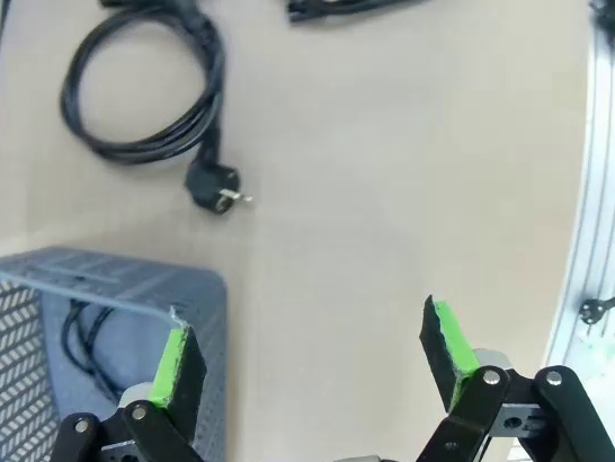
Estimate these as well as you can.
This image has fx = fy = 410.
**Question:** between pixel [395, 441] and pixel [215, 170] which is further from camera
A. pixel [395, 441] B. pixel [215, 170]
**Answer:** A.

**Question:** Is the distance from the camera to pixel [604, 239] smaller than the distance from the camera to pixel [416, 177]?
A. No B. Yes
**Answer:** A.

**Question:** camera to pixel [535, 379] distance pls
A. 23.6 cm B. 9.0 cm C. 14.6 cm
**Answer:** B.

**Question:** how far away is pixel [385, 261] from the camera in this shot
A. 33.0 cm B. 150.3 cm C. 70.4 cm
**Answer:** A.

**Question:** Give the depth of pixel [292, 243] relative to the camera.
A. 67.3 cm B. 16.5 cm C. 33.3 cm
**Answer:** C.

